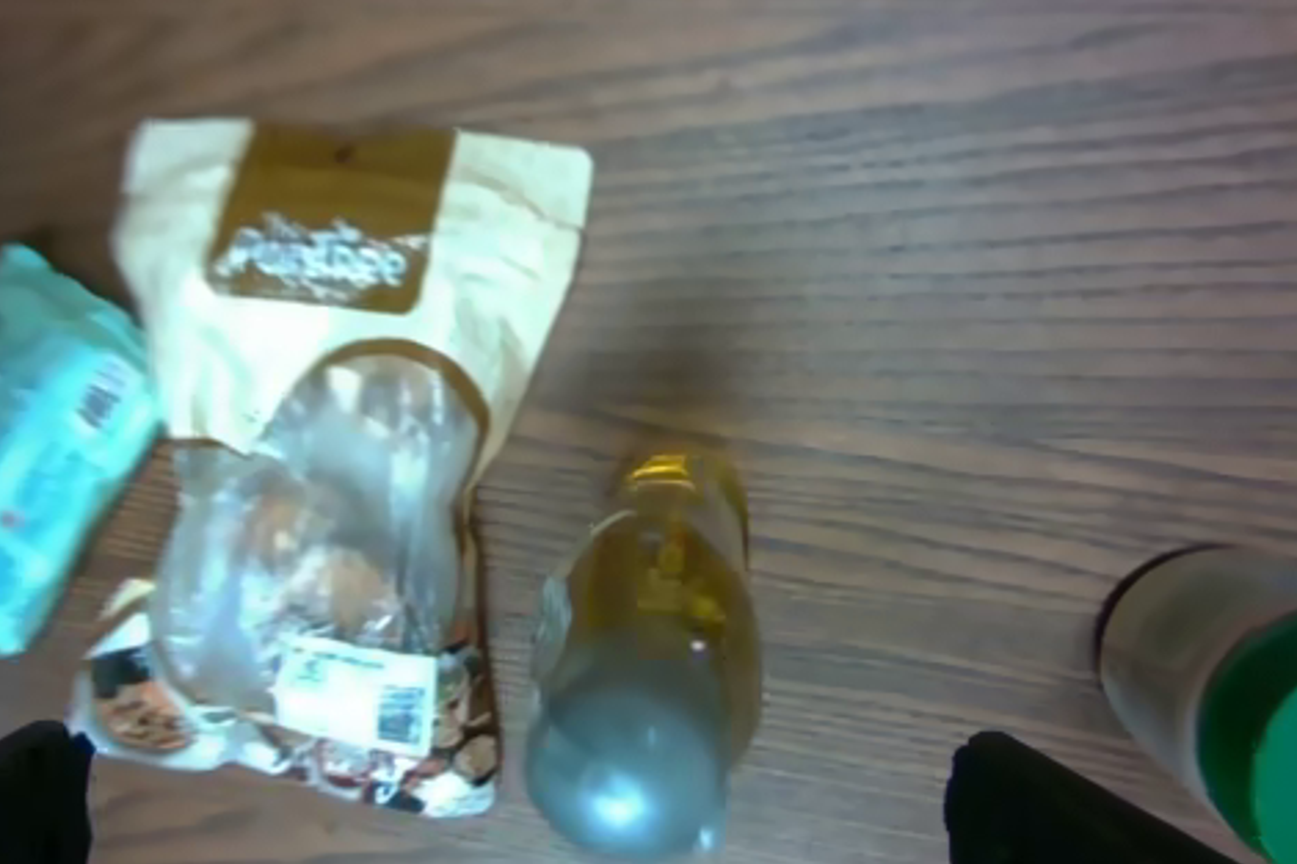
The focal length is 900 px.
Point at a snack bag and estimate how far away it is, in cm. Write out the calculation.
Position in the image: (349, 260)
Edges: (262, 767), (365, 135)
Size in the image = √((365 - 262)² + (767 - 135)²) = 640 px
Physical size ≈ 21.1 cm
Distance from the camera = focal length × physical size / size in the image = 900 × 21.1 / 640 = 29.7 cm
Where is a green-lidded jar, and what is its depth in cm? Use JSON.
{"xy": [1262, 669], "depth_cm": 19.6}
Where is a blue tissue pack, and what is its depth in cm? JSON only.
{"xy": [31, 437], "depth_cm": 31.0}
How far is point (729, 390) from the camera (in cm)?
28.2
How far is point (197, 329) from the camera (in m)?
0.275
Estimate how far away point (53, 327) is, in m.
0.304
